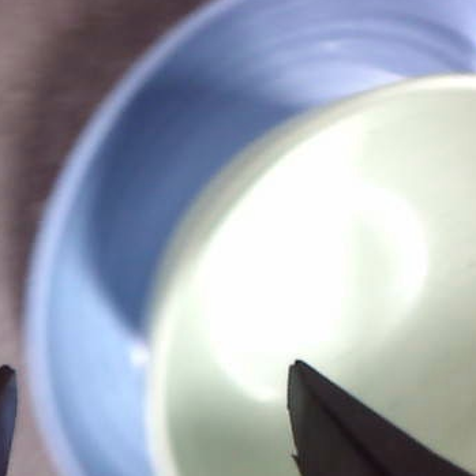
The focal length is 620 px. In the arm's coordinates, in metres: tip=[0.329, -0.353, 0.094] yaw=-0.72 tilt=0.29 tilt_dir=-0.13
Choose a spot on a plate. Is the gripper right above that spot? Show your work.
Plate: pixel (119, 246)
Spot straight below the gripper: (150, 365)
Offset right in the image ~ 0.003 m
Offset up in the image ~ 0.015 m
Image right, in the arm's axes = (cos(yaw), sin(yaw)) = (cos(-0.72), sin(-0.72)) = (0.752, -0.659)
Image up, in the arm's axes = (-sin(yaw), cos(yaw)) = (0.659, 0.752)
Move = offset right * image right + offset up * image up = 0.003 * (0.752, -0.659) + 0.015 * (0.659, 0.752) = (0.012, 0.009) m
Target = tip + move = (0.329, -0.353) + (0.012, 0.009) = (0.341, -0.344) m
Distance to move = sqrt(0.012**2 + 0.009**2) = 0.015 m
Lined up (within 0.02 m)? 0.015 < 0.02, so yes
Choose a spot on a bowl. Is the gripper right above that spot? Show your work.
Bowl: pixel (377, 315)
Spot straight below the gripper: (150, 365)
Offset right in the image ~ 0.092 m
Offset up in the image ~ -0.015 m, after correcting for the viewing angle (in raw pixels, the point is above the landing spot)
Image right, in the arm's axes = (cos(yaw), sin(yaw)) = (cos(-0.72), sin(-0.72)) = (0.752, -0.659)
Image up, in the arm's axes = (-sin(yaw), cos(yaw)) = (0.659, 0.752)
Move = offset right * image right + offset up * image up = 0.092 * (0.752, -0.659) + (-0.015) * (0.659, 0.752) = (0.059, -0.072) m
Target = tip + move = (0.329, -0.353) + (0.059, -0.072) = (0.388, -0.425) m
Distance to move = sqrt(0.059**2 + (-0.072)**2) = 0.093 m
Lined up (within 0.02 m)? 0.093 >= 0.02, so no
